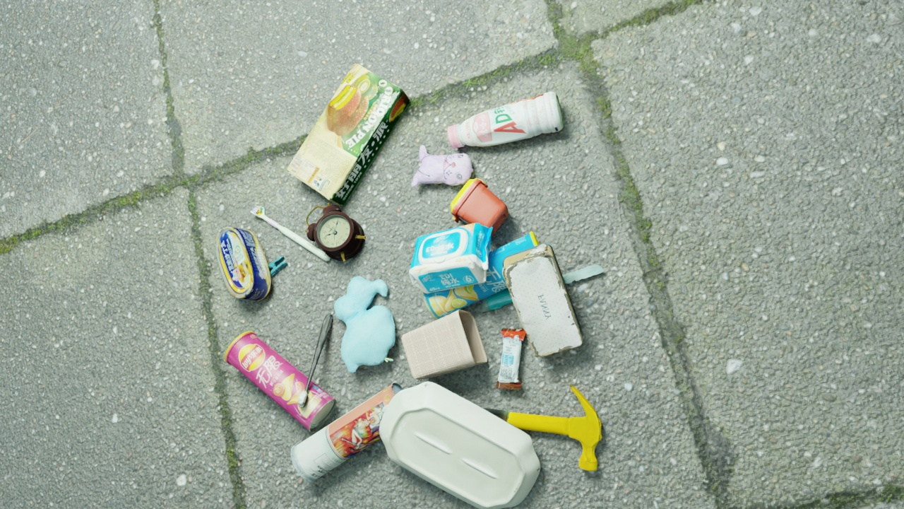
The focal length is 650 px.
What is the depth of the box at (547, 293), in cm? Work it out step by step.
Opposite edges: (524, 250), (560, 351)
Physical span across the line of sight: about 17.0 cm
Span in pixels = sqrt((560 - 524)^2 + (351 - 250)^2) = 107 px
Distance from the camera = focal length * physical span / span in pixels = 650 * 17.0 / 107 = 103.3 cm
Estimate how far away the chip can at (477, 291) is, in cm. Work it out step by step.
Opposite edges: (430, 312), (539, 243)
Physical span across the line of sight: about 21.6 cm
Span in pixels = sqrt((539 - 430)^2 + (312 - 243)^2) = 129 px
Distance from the camera = focal length * physical span / span in pixels = 650 * 21.6 / 129 = 108.8 cm
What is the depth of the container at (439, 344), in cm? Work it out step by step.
Opposite edges: (406, 357), (479, 334)
Physical span across the line of sight: about 12.8 cm
Span in pixels = sqrt((479 - 406)^2 + (357 - 334)^2) = 77 px
Distance from the camera = focal length * physical span / span in pixels = 650 * 12.8 / 77 = 108.1 cm
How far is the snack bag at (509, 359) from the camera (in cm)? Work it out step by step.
Opposite edges: (513, 328), (509, 389)
Physical span across the line of sight: about 10.0 cm
Span in pixels = sqrt((513 - 509)^2 + (389 - 328)^2) = 61 px
Distance from the camera = focal length * physical span / span in pixels = 650 * 10.0 / 61 = 106.6 cm
